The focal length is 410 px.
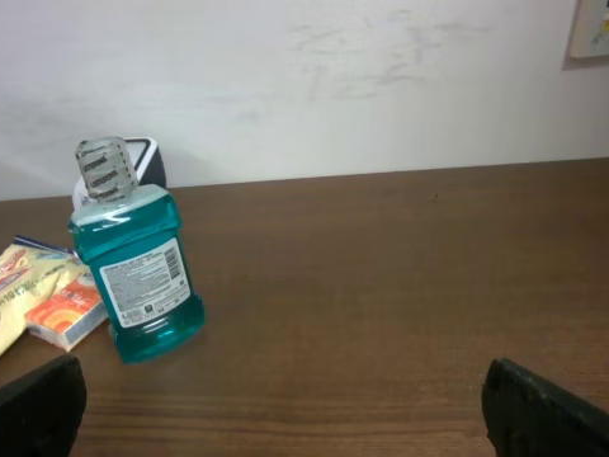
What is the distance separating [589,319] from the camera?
33.8cm

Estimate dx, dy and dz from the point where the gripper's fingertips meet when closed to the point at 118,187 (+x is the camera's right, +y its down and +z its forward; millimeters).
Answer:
(-116, -62, 168)

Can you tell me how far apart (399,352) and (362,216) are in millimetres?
223

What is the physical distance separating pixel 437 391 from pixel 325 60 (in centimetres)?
42.9

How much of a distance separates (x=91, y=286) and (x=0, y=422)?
0.34 meters

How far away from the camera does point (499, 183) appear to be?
0.56 m

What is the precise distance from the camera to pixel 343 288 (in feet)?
1.29

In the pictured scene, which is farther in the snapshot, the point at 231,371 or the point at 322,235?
the point at 322,235

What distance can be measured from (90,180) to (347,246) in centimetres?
27.6

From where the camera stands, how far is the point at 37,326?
34.5 cm

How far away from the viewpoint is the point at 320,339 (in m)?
0.34

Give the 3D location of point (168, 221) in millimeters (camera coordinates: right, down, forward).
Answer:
(-98, -5, 291)

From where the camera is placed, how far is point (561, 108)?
0.58 m

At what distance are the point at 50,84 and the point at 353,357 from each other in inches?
21.95

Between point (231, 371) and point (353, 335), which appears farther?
point (353, 335)

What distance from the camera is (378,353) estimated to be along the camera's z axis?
0.32 m

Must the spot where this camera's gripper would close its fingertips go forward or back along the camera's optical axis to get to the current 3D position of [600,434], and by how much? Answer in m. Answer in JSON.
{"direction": "back", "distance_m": 0.031}

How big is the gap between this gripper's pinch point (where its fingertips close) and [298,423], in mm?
202

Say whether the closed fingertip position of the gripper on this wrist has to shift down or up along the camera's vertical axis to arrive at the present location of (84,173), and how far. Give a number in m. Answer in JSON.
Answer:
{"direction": "up", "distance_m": 0.070}

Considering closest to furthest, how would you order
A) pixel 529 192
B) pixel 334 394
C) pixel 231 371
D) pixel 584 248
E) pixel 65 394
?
1. pixel 65 394
2. pixel 334 394
3. pixel 231 371
4. pixel 584 248
5. pixel 529 192

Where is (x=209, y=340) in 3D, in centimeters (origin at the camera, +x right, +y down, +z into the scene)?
(-8.0, 9.5, 34.4)

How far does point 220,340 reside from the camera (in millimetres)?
343

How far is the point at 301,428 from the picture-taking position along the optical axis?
269mm

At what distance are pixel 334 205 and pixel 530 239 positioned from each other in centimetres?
22.8

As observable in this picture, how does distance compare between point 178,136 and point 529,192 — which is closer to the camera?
point 529,192

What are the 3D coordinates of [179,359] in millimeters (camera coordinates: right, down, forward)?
(-101, 106, 327)

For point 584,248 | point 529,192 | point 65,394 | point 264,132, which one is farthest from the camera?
point 264,132
